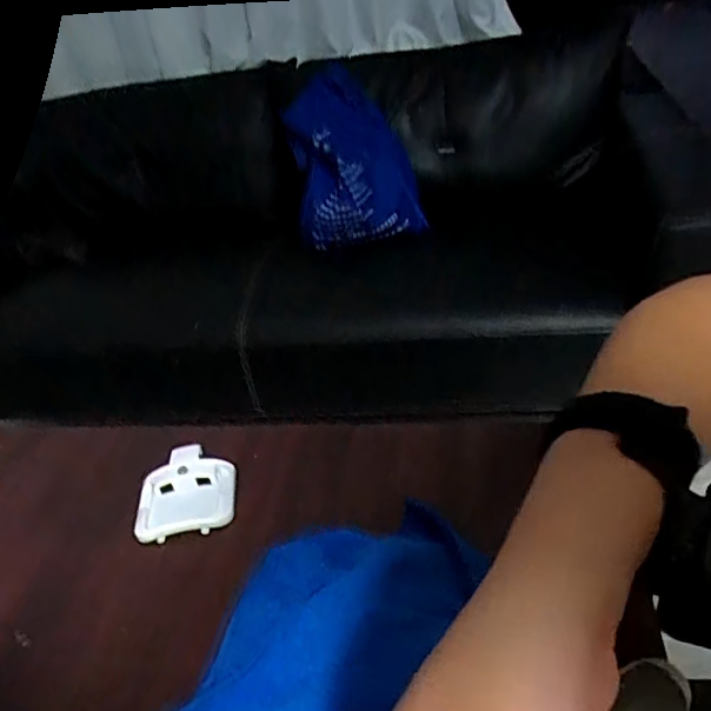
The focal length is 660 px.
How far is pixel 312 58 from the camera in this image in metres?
1.492

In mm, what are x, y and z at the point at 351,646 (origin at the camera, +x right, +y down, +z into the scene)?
(-2, 138, 313)

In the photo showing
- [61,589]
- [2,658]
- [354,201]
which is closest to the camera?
[2,658]

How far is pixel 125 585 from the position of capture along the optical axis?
17.51 inches

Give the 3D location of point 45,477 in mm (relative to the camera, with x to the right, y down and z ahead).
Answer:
(-250, 98, 532)

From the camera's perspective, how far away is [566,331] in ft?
4.144

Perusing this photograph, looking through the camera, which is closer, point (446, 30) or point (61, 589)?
point (61, 589)

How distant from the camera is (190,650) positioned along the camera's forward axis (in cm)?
39.4

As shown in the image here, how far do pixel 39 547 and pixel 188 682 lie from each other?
179 millimetres

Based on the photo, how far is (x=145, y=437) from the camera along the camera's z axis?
1.819ft

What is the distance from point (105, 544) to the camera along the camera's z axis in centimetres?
47.2

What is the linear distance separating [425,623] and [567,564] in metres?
0.144

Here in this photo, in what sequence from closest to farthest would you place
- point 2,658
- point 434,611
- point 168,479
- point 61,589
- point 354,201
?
point 434,611, point 2,658, point 61,589, point 168,479, point 354,201

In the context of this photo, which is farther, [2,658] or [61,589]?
[61,589]

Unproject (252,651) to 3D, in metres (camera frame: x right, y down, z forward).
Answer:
(-0.049, 0.141, 0.314)

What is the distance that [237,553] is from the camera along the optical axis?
0.453m

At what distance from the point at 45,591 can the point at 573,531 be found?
0.375 meters

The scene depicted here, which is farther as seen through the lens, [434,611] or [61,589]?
[61,589]

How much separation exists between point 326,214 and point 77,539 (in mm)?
1086

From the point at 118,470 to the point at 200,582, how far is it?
0.139 m

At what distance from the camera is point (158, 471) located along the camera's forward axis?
1.665ft

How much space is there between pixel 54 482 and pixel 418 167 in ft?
4.234

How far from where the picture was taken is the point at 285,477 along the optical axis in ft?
1.614
